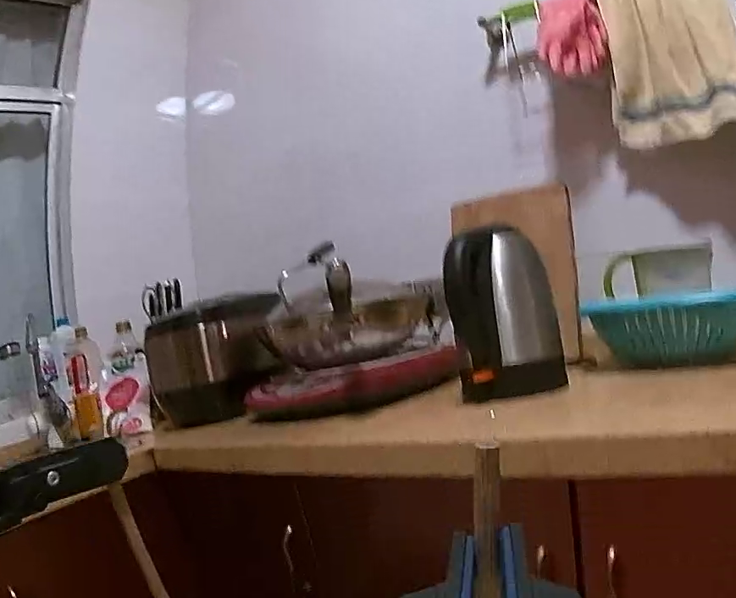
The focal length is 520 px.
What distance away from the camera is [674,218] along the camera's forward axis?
0.847 metres

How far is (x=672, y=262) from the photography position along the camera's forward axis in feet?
2.267

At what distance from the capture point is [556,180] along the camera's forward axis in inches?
38.79

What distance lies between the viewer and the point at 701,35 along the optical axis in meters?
0.715

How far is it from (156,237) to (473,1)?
1.131m

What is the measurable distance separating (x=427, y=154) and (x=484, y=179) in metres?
0.158

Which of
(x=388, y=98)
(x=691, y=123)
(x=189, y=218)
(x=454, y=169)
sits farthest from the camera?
(x=189, y=218)

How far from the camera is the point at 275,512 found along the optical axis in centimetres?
67.4

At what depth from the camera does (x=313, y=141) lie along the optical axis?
135.5cm

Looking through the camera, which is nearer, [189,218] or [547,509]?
[547,509]

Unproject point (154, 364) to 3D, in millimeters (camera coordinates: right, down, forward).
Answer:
(-443, 111, 1005)

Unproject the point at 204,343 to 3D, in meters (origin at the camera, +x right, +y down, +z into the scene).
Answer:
(-0.316, 0.072, 0.967)

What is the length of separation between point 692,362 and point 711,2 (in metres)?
0.700

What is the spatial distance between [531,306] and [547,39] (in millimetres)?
563

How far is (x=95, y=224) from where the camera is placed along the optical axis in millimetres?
1417

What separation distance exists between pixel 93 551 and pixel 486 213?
0.969 metres

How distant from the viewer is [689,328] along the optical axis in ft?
1.984

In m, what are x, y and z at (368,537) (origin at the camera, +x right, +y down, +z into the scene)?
(-0.006, 0.281, 0.577)

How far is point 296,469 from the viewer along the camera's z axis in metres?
0.617

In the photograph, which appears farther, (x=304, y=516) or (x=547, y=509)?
(x=304, y=516)

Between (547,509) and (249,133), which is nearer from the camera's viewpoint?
(547,509)

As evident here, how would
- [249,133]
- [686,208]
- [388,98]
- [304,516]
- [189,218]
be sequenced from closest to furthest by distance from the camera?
1. [304,516]
2. [686,208]
3. [388,98]
4. [249,133]
5. [189,218]

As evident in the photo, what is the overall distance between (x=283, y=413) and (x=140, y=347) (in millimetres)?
602
